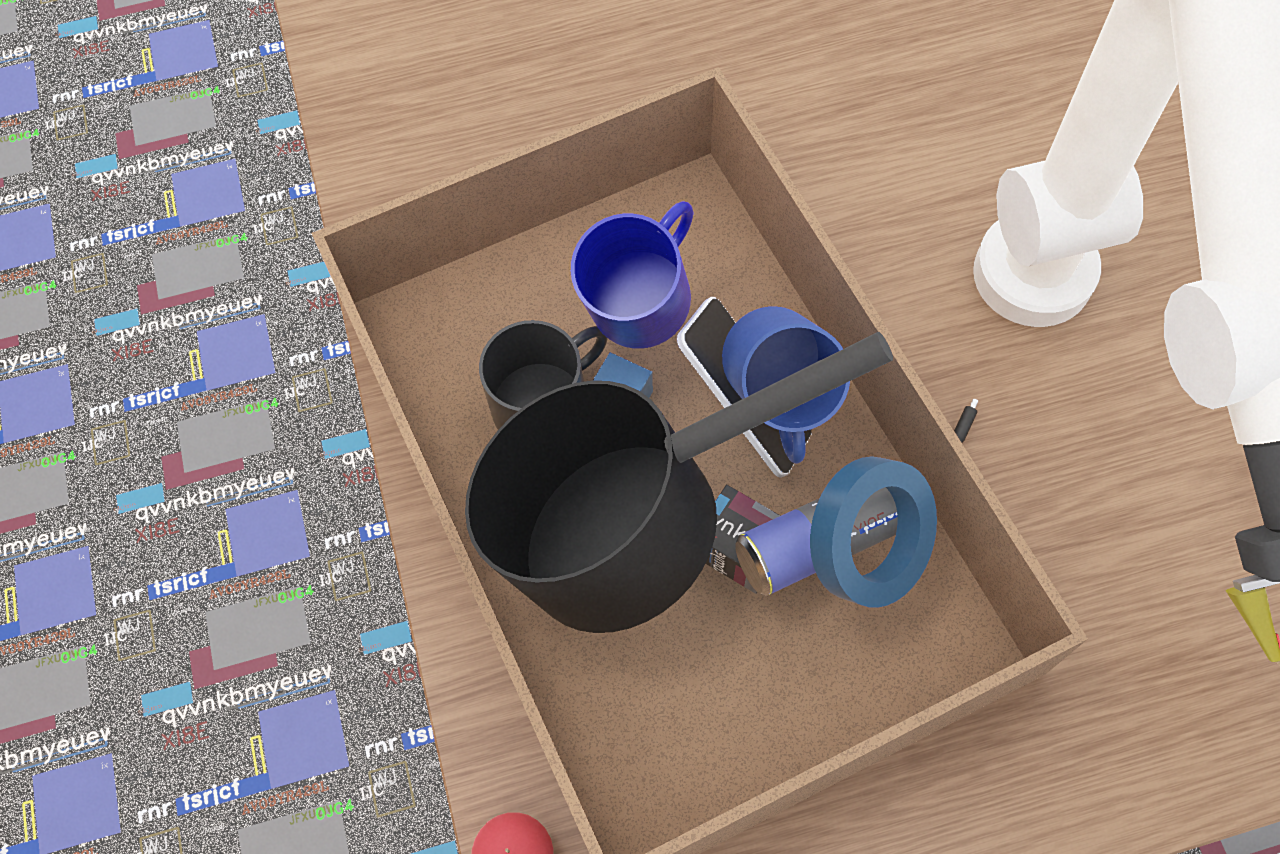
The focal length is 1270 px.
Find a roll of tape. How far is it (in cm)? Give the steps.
Location: (841, 519)
Edge pixels: (853, 601), (893, 460)
Span in the image = √((893 − 853)² + (601 − 460)²) = 147 px
Physical span ≈ 11.2 cm
Depth = focal length × physical span ÷ span in the image = 1270 × 11.2 ÷ 147 = 96.8 cm
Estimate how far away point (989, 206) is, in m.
1.245
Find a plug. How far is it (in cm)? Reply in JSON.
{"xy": [966, 420], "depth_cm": 114.0}
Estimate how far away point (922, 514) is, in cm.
99.6
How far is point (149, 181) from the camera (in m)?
2.346
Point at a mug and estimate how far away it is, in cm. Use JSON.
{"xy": [780, 364], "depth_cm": 107.8}
